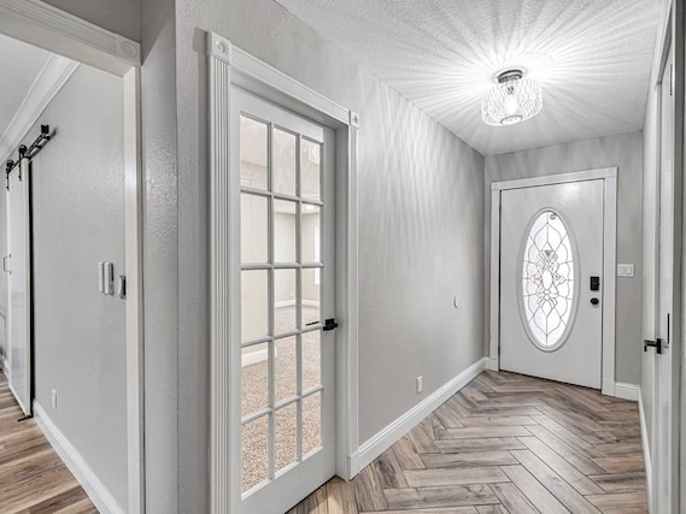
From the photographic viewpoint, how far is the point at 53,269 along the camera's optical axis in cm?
243

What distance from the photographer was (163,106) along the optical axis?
4.46ft

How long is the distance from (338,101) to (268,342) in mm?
1341

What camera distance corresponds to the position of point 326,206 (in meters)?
2.09

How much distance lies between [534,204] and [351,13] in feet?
9.47

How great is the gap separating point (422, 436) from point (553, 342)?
1947 mm

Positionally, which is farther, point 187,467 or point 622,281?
point 622,281

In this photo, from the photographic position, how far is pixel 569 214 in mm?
3654

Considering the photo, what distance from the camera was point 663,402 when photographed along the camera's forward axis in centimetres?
156

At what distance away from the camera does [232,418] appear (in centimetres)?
151

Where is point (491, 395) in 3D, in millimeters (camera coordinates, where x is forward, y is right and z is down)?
(3399, 1353, 1265)

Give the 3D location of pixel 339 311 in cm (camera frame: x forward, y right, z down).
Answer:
(213, -2, 31)

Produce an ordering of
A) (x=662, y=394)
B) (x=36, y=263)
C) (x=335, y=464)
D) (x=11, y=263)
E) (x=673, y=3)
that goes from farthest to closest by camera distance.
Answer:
(x=11, y=263) → (x=36, y=263) → (x=335, y=464) → (x=662, y=394) → (x=673, y=3)

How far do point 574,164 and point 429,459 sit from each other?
10.0ft

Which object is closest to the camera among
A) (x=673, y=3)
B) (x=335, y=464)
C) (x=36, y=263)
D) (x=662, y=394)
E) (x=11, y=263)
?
(x=673, y=3)

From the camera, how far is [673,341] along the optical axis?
43.0 inches

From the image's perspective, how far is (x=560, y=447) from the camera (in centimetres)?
249

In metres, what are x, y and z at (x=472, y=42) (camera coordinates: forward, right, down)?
(1.98, 0.69, -1.14)

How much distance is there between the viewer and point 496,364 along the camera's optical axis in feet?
13.3

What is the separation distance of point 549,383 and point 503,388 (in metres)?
0.52

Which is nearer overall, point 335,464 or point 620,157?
point 335,464

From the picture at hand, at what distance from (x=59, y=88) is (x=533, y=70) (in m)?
2.91

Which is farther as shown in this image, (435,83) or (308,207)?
(435,83)
